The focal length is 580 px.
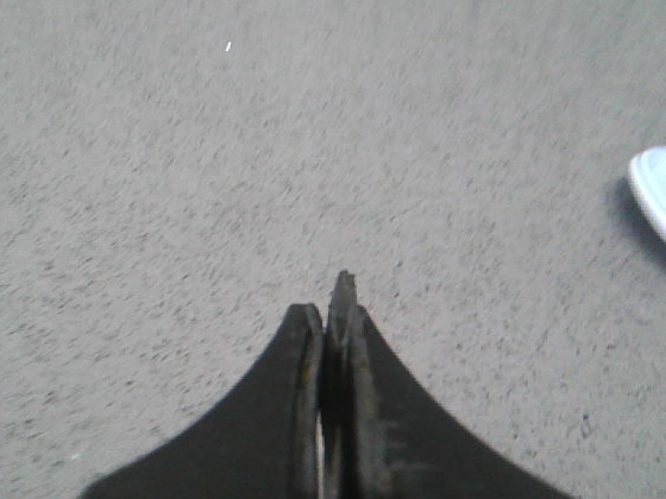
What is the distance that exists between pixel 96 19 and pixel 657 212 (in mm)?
439

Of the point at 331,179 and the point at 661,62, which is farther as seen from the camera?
the point at 661,62

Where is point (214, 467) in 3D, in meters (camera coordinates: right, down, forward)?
(-0.013, 0.023, 0.064)

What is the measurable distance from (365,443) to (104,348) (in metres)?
0.24

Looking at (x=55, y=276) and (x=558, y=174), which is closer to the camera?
(x=55, y=276)

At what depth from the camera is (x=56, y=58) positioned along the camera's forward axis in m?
0.44

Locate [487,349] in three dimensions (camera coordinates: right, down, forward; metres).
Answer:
(0.074, 0.048, 0.283)

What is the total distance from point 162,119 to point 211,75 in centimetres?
6.0

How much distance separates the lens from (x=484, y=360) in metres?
0.28

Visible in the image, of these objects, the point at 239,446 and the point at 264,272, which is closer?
the point at 239,446

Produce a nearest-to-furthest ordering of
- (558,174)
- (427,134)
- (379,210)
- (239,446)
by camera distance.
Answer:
(239,446)
(379,210)
(558,174)
(427,134)

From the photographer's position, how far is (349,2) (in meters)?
0.50

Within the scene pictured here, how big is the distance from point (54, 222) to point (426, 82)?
0.27 metres

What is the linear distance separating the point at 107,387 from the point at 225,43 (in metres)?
0.30

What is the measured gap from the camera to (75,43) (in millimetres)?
455

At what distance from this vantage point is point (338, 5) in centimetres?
49.9

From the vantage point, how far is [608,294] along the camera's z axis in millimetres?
305

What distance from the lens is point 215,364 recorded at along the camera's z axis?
276 millimetres

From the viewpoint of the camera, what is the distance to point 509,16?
49.0 centimetres

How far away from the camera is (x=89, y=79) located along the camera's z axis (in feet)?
1.39

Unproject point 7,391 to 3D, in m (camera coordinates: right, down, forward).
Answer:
(-0.145, 0.063, 0.267)

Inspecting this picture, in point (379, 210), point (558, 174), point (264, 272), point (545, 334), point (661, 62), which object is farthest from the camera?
point (661, 62)

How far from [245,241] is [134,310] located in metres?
0.07
